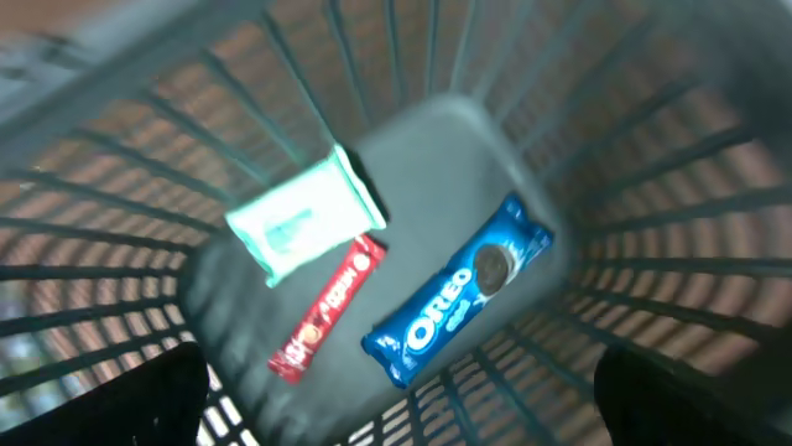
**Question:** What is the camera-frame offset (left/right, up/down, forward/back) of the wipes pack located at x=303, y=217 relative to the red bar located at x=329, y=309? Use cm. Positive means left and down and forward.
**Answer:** [2.3, -8.8, -0.9]

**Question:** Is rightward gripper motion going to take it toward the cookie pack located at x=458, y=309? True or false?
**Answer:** true

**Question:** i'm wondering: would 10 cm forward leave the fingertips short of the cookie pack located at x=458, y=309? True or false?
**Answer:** true

